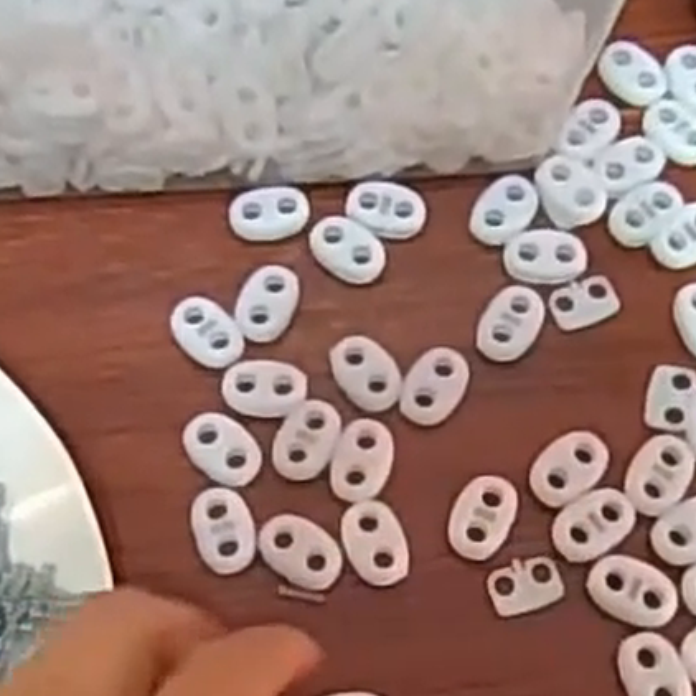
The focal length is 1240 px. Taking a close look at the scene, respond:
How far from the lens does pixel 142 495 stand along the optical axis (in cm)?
32.1

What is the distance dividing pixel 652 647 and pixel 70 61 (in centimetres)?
21.0

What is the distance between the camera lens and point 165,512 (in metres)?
0.319

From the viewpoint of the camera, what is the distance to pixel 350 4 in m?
0.361

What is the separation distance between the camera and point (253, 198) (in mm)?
357

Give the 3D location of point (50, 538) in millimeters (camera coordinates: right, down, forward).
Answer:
(-73, 47, 300)

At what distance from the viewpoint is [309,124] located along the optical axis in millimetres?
354

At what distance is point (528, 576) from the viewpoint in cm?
31.6

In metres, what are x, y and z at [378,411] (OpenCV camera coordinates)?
(0.008, 0.017, 0.333)

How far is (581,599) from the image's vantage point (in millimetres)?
314

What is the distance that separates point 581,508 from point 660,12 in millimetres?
159

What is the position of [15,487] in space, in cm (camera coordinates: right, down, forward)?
(-8.4, 3.5, 30.9)

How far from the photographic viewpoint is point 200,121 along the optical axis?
1.114 feet

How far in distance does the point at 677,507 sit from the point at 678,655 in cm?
3.9

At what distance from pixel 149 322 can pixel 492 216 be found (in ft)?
0.331

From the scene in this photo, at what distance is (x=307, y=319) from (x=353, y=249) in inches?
0.96

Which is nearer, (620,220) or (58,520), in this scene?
(58,520)

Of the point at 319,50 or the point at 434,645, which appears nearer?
the point at 434,645

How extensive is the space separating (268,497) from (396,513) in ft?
0.111

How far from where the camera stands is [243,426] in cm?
33.0

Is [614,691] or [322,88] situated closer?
[614,691]
